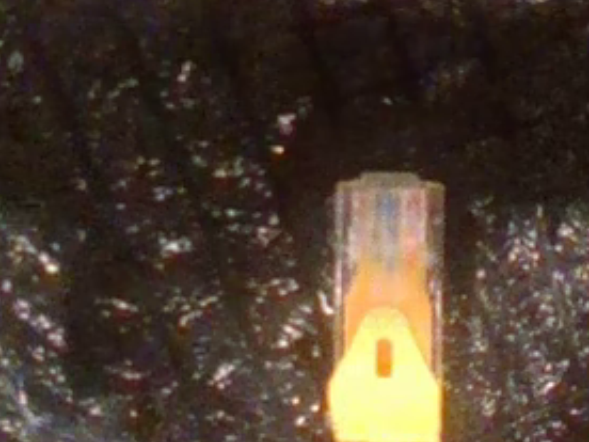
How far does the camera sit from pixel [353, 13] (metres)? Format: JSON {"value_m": 0.135}
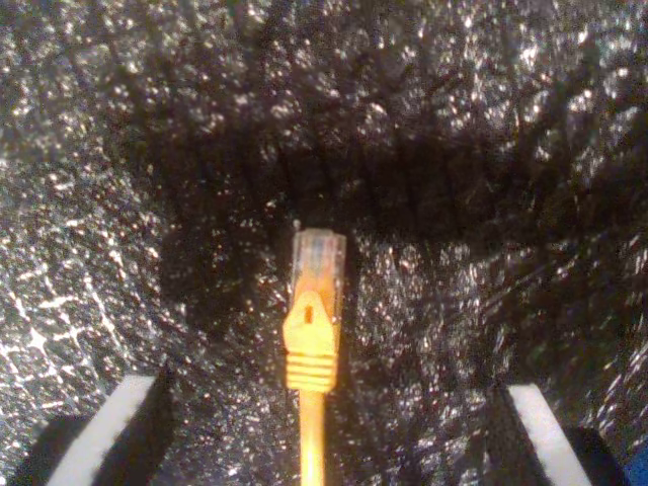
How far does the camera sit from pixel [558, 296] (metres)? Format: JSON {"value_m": 0.157}
